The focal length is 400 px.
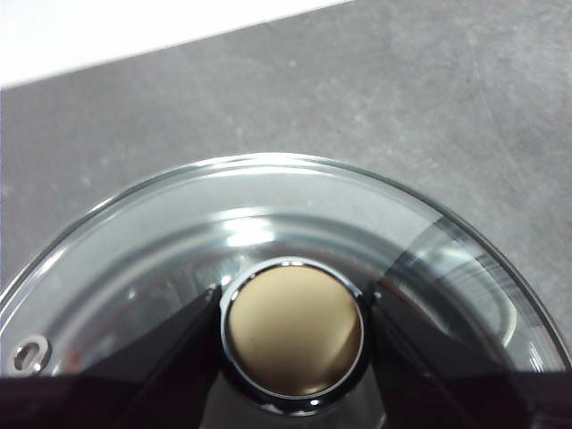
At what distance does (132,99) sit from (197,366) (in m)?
0.514

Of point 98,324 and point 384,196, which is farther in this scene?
point 384,196

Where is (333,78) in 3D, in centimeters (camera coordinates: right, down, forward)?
(5.9, -19.8, 58.7)

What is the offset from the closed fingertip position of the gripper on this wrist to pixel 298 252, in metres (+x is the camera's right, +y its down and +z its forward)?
(0.003, -0.009, 0.062)

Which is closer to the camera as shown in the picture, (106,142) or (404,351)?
(404,351)

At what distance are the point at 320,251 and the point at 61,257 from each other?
118 millimetres

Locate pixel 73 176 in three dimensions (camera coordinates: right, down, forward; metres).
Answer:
(-0.241, -0.043, 0.449)

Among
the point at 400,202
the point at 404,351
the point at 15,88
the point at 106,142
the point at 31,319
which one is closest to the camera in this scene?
the point at 404,351

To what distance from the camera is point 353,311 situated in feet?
0.355

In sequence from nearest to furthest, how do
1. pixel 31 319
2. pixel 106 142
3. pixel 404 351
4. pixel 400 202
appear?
pixel 404 351 < pixel 31 319 < pixel 400 202 < pixel 106 142

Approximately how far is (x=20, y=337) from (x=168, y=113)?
0.403 meters

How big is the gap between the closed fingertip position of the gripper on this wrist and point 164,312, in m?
0.078

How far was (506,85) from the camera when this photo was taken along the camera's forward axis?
0.588 m

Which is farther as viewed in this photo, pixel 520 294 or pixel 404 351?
pixel 520 294

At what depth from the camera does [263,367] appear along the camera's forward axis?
9.9 centimetres

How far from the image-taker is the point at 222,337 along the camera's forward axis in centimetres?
10.5

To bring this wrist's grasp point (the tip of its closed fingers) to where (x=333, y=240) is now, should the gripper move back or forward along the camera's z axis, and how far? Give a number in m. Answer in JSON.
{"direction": "forward", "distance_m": 0.066}

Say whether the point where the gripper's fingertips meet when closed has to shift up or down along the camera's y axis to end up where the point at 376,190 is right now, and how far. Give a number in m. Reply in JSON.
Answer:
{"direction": "up", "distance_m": 0.040}

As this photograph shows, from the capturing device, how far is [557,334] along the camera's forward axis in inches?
6.91

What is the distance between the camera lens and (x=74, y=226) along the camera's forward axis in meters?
0.189

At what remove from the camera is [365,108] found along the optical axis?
0.544 m

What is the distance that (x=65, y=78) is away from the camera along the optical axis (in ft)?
1.856

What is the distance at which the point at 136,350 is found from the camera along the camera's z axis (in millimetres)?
89

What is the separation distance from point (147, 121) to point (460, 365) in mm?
505

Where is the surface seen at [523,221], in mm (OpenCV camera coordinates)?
(242, 6, 429)

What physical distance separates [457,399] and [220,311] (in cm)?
6.6

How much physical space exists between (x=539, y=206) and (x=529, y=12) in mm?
495
